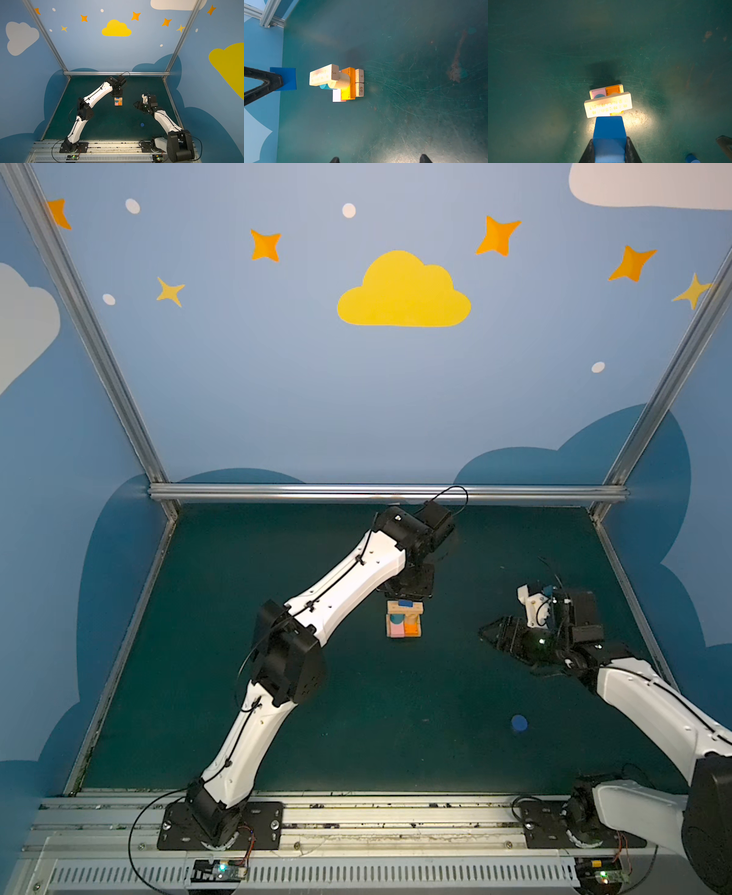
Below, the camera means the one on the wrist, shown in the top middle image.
(1) distance from camera to the blue cube at (288, 79)?
Solution: Looks like 178 mm.
(2) Give the two-axis move, ignoring depth, that centers the gripper on the tan cylinder at (343, 80).
Solution: 57 mm left and 1 mm up should do it.
(3) how far do I still have to push forward to be even with the tan cylinder at (343, 80)
Solution: The tan cylinder at (343, 80) is 148 mm ahead.
(4) Which way should the end effector shift to line up with the blue cube at (288, 79), left or right?
Solution: Left.
(5) Is the blue cube at (288, 79) higher or lower than the gripper's aim point in the wrist camera, and by what distance?
Solution: You need 21 mm up.
